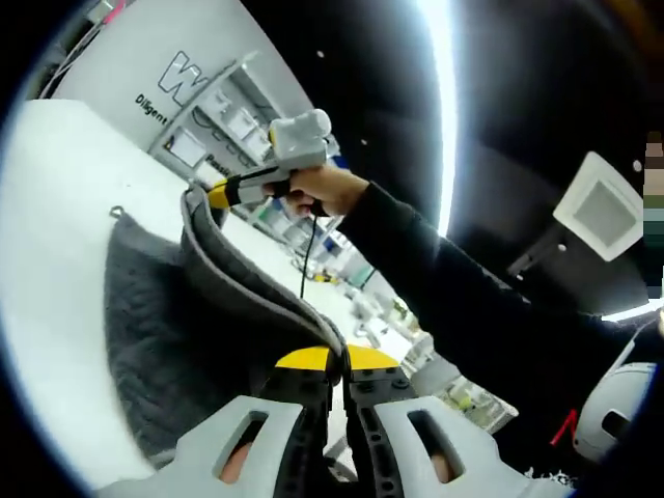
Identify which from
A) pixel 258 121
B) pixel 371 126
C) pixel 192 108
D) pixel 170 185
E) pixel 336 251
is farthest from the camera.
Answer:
pixel 336 251

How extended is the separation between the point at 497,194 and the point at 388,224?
3.058 m

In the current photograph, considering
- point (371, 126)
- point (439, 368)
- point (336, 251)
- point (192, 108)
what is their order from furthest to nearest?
point (336, 251) → point (371, 126) → point (192, 108) → point (439, 368)

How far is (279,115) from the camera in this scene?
2113mm

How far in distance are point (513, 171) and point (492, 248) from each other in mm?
2039

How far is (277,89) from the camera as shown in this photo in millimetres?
2412

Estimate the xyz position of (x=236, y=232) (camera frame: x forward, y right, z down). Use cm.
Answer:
(85.3, -41.8, -6.4)

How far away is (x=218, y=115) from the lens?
5.655ft

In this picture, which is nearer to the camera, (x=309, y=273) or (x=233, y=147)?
(x=309, y=273)

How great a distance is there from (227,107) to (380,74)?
5.733 feet

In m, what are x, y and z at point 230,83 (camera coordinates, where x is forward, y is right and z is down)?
(1.843, -1.252, -1.960)

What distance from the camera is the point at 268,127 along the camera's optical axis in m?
2.626

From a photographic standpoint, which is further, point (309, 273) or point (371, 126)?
point (371, 126)

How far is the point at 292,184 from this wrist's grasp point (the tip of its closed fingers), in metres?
0.210

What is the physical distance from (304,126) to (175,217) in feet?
1.417

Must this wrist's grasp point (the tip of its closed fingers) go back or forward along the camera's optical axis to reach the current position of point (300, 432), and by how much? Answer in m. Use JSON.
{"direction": "back", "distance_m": 0.074}

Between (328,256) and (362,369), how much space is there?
4590 mm

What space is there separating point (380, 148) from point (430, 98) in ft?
4.903

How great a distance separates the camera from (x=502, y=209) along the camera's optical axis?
97.57 inches

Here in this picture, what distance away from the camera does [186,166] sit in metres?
1.709

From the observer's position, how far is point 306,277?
1184 mm

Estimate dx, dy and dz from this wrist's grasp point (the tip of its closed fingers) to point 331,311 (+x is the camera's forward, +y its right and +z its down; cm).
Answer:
(72.8, -1.6, 20.2)

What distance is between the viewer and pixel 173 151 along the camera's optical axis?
164.5cm

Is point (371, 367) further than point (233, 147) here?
No

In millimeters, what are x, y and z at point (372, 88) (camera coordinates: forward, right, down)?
(2209, 464, -2005)

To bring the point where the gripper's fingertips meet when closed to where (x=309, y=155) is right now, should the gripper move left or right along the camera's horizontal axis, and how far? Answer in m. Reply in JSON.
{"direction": "left", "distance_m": 0.031}

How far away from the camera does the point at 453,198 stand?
10.551 ft
